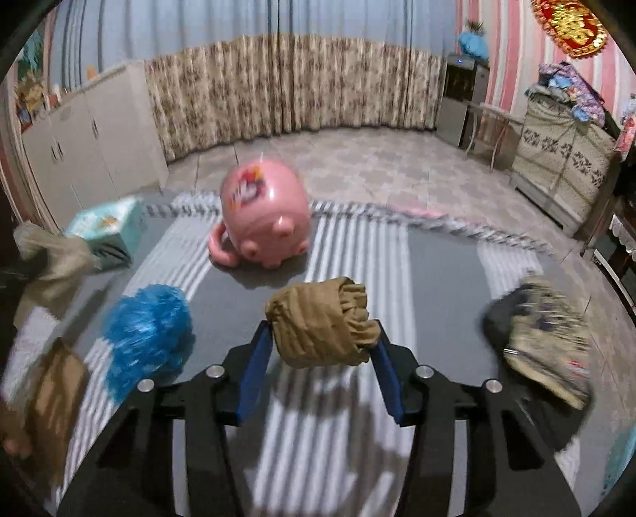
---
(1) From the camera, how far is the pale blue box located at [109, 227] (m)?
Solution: about 0.194 m
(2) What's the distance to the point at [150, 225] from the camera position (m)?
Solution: about 0.264 m
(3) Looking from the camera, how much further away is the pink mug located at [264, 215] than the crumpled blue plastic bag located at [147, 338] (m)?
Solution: about 0.056 m
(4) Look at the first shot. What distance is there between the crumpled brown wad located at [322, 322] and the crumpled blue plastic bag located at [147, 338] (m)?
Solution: about 0.109 m
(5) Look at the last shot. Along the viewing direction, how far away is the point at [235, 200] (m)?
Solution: about 0.185 m
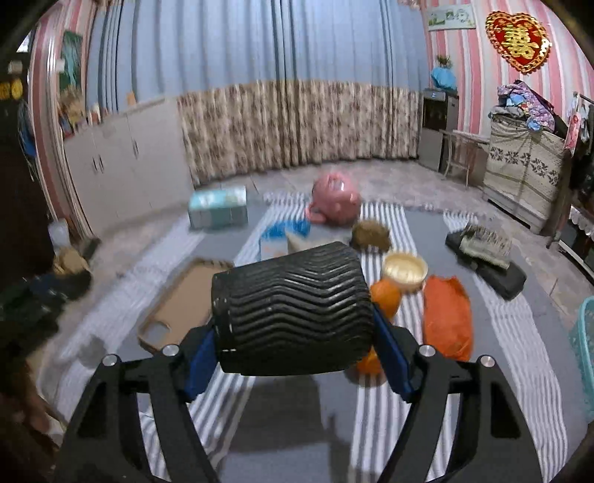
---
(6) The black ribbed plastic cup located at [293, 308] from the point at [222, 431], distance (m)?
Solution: about 0.142 m
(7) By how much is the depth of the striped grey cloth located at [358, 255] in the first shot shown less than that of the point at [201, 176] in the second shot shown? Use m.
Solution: 1.830 m
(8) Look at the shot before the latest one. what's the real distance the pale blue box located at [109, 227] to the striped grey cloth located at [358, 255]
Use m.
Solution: about 0.268 m
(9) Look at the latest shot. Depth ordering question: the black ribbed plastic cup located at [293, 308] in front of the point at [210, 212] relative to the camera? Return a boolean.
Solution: true
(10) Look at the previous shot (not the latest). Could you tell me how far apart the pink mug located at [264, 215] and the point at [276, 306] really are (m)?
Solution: about 0.080 m
